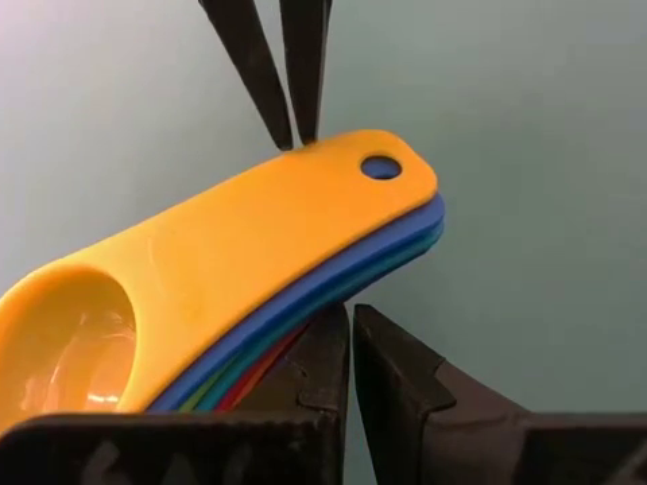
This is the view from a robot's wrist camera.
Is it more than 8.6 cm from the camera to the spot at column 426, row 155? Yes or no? Yes.
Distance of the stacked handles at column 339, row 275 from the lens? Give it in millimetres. ~92 mm.
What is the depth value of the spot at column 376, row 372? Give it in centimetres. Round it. ~8 cm.
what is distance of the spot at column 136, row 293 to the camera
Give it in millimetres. ~90 mm.
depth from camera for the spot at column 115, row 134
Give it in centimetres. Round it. ~23 cm.
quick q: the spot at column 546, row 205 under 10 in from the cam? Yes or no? Yes.
